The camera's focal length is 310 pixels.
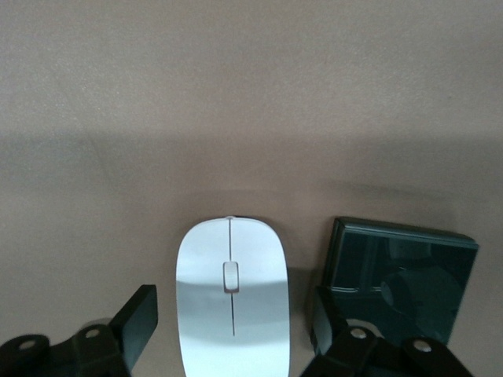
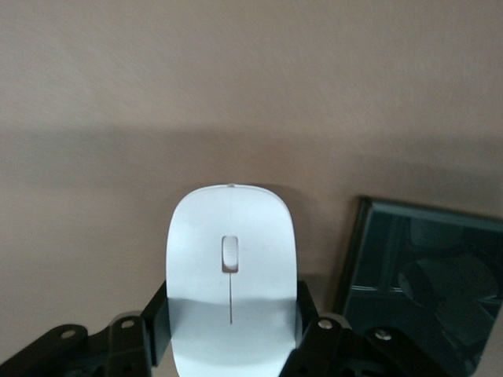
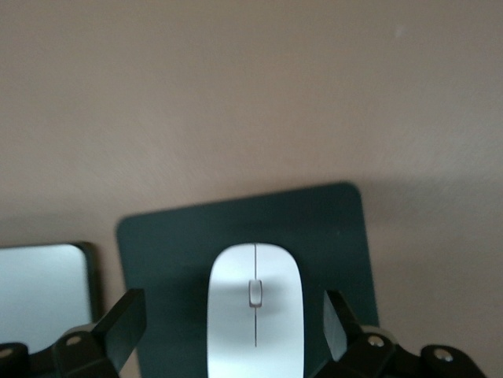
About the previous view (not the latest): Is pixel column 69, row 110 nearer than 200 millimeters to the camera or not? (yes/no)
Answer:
Yes
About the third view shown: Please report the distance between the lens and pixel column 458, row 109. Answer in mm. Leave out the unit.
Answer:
198
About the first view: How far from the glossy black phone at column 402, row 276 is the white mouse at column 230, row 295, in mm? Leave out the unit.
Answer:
91
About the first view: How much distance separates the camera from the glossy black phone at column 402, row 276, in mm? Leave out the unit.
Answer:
160
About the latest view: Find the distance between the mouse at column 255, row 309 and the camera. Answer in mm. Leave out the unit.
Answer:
181
